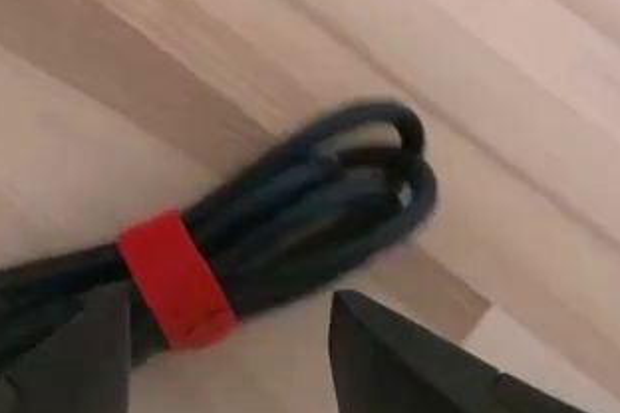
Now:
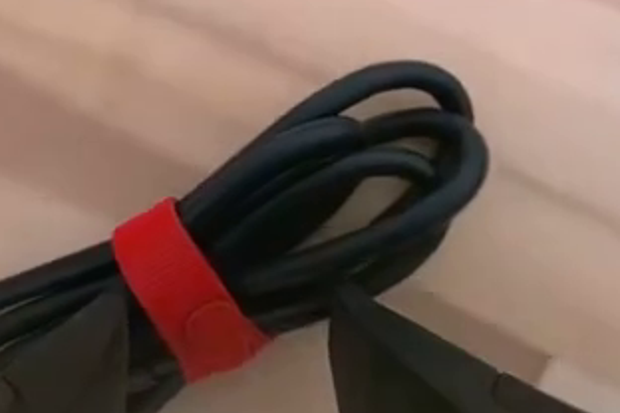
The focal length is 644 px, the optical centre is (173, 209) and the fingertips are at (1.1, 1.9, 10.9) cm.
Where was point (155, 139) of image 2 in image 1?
[196, 70]
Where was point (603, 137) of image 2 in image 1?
[561, 132]
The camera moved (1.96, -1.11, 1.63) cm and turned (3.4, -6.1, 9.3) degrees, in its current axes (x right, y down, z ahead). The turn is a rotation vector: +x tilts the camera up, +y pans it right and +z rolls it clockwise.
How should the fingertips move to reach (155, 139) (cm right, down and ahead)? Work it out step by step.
In image 1: (196, 70)
Lens distortion: small
Corrected for the turn = (196, 70) rotated by (-3.4, 6.1, -9.3) degrees = (245, 101)
Shift in x = 245 − 155 = 90 px
Pixels from centre = 245 − 173 = 72 px
Depth = (focal length × move right − pixels from centre × move ahead) ÷ shift = (644 × 1.96 − 72 × 1.63) ÷ 90 = (1262.24 − 117.36) ÷ 90 = 1144.88 ÷ 90 = 12.7 cm
Right of the camera = (x − centre x) × depth ÷ focal length = (155 − 173) × 12.7 ÷ 644 = -0.4 cm
Down from the camera = (y − centre y) × depth ÷ focal length = (139 − 209) × 12.7 ÷ 644 = -1.4 cm
Offset = (right, down, depth) − fingertips = (-0.4, -1.4, 12.7) − (1.1, 1.9, 10.9) = (-1.5, -3.3, 1.8) cm
If I closed now, would that point be between the fingertips? no
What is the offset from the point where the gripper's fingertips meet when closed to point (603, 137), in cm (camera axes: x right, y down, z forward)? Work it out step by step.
In image 1: (561, 132)
Lens distortion: small
Corrected for the turn = (561, 132) rotated by (-3.4, 6.1, -9.3) degrees = (641, 95)
Shift in y = 95 − 137 = -42 px
Pixels from centre = 95 − 209 = -114 px
Depth = (focal length × move down − pixels from centre × move ahead) ÷ shift = (644 × (-1.11) − (-114) × 1.63) ÷ (-42) = (-714.84 − (-185.82)) ÷ (-42) = -529.02 ÷ (-42) = 12.6 cm
Right of the camera = (x − centre x) × depth ÷ focal length = (603 − 173) × 12.6 ÷ 644 = 8.4 cm
Down from the camera = (y − centre y) × depth ÷ focal length = (137 − 209) × 12.6 ÷ 644 = -1.4 cm
Offset = (right, down, depth) − fingertips = (8.4, -1.4, 12.6) − (1.1, 1.9, 10.9) = (7.3, -3.3, 1.7) cm
If I closed now, would that point be between the fingertips? no
